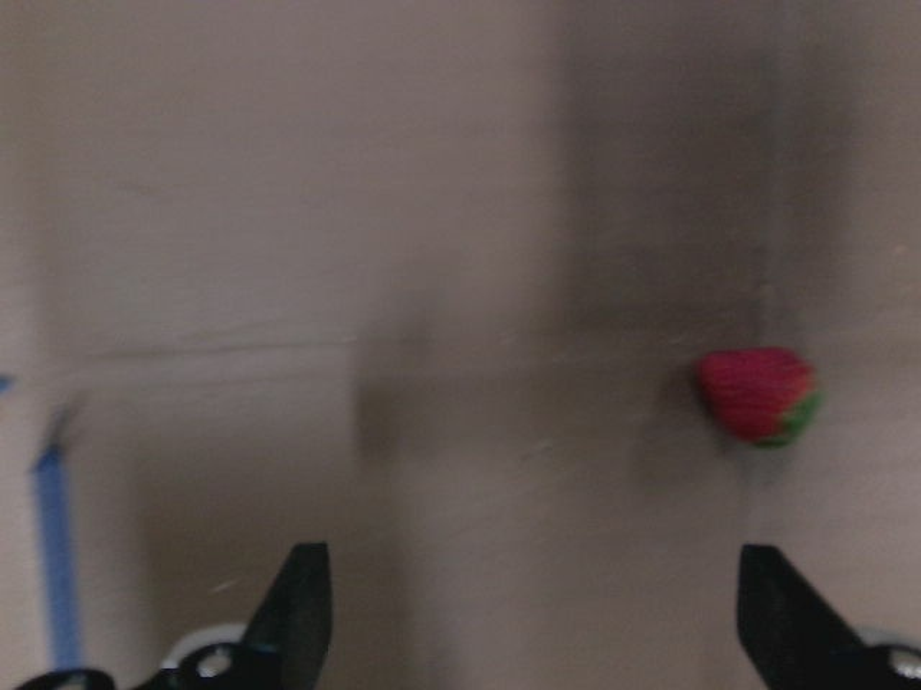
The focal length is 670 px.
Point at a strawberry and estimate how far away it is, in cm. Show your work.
Pixel: (759, 388)
Opposite edges: (707, 402), (817, 392)
Span in pixels = √((817 − 707)² + (402 − 392)²) = 110 px
Real span ≈ 3.9 cm
Distance from the camera = focal length × real span ÷ span in pixels = 670 × 3.9 ÷ 110 = 23.8 cm
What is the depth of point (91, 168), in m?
0.199
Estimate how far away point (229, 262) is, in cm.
20.8
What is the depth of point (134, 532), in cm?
22.0
